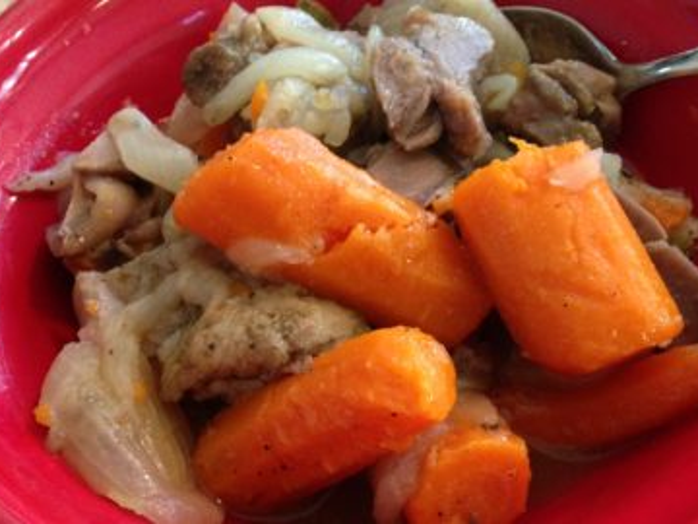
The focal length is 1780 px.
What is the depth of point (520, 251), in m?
0.27
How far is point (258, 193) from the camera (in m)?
0.28
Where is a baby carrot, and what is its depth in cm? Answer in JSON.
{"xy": [334, 231], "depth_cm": 27.8}
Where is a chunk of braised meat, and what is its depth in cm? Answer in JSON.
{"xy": [433, 82], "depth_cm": 30.2}
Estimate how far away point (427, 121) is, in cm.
30.3
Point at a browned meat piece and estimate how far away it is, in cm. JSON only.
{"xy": [253, 340], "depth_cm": 26.9}
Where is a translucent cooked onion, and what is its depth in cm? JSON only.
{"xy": [270, 72], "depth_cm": 30.5}
